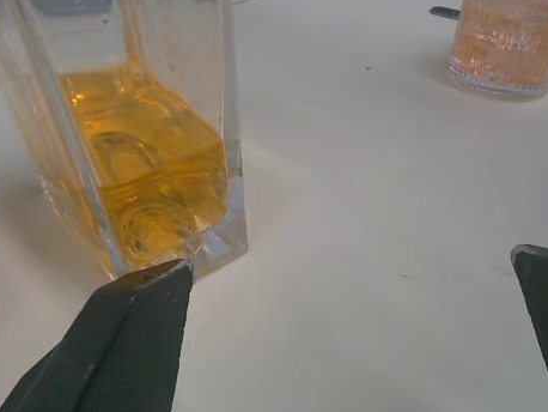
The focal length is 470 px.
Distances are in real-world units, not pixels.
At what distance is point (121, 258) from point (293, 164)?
9.9 centimetres

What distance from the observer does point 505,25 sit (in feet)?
0.865

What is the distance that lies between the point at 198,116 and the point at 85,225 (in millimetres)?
53

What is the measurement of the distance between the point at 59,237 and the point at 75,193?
0.148 ft

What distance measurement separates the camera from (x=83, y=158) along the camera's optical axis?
0.452 feet

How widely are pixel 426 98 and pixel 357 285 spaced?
6.28 inches

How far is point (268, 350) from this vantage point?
148 mm

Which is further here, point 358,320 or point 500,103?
point 500,103

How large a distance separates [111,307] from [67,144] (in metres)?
0.078

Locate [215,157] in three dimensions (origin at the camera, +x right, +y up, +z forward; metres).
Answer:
(-0.019, 0.016, 0.160)

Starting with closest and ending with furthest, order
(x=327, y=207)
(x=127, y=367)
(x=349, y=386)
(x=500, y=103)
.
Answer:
(x=127, y=367), (x=349, y=386), (x=327, y=207), (x=500, y=103)

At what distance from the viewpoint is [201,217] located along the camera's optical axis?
16.2cm

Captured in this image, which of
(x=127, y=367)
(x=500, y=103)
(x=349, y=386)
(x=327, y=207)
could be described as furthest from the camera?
(x=500, y=103)

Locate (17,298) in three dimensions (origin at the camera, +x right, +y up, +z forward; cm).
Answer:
(-8.8, -3.2, 16.8)

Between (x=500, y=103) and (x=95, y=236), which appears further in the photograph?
(x=500, y=103)

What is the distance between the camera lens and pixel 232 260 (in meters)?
0.179

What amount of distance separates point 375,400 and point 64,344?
3.73 inches

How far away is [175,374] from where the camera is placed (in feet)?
0.286

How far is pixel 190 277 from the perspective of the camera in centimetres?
10.0

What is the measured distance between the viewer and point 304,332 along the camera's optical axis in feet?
0.502

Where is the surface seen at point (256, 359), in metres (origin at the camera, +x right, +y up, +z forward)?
(-0.005, -0.048, 0.146)

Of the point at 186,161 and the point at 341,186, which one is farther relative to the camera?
the point at 341,186

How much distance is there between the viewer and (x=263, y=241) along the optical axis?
0.187 metres
